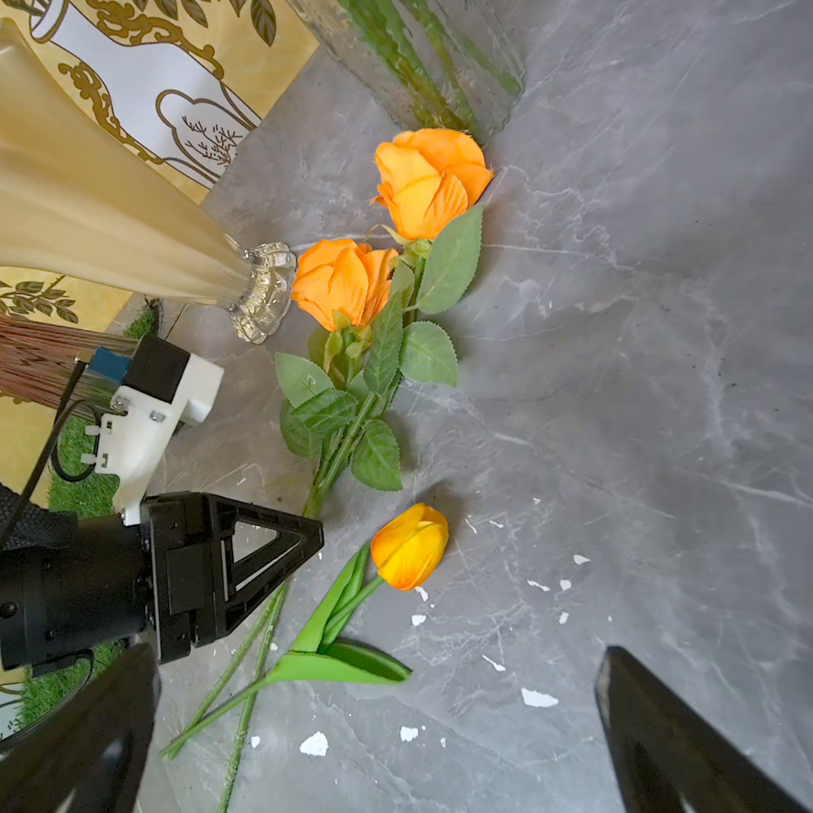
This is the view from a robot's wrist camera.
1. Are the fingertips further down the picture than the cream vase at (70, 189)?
yes
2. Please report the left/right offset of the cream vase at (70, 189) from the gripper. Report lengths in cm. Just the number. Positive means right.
-19
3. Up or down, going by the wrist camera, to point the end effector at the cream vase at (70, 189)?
up
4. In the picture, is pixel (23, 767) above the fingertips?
no
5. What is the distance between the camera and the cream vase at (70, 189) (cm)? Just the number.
28
